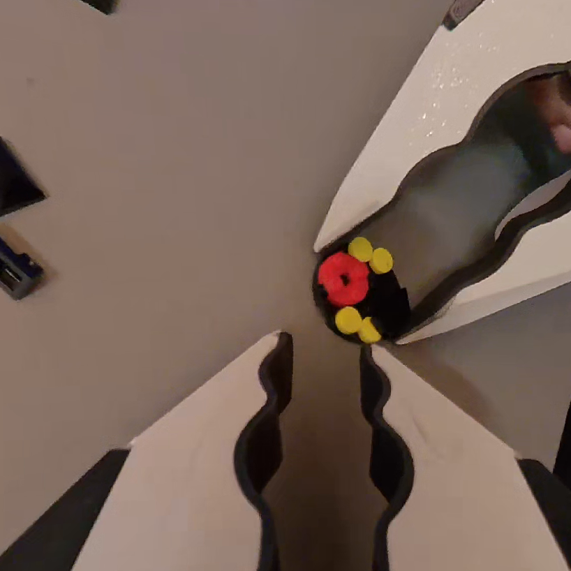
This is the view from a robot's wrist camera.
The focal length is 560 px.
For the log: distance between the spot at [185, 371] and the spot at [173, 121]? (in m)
approx. 0.07 m

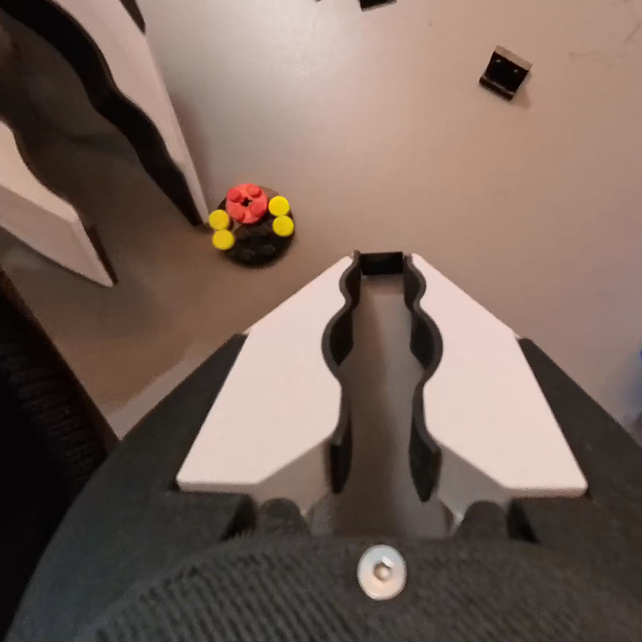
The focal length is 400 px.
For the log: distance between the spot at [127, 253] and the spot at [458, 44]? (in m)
approx. 0.16 m

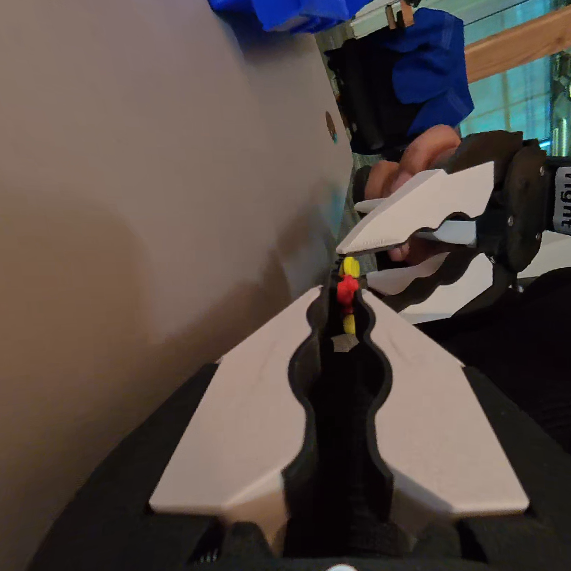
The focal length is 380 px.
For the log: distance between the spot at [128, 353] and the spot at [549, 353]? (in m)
approx. 0.26 m

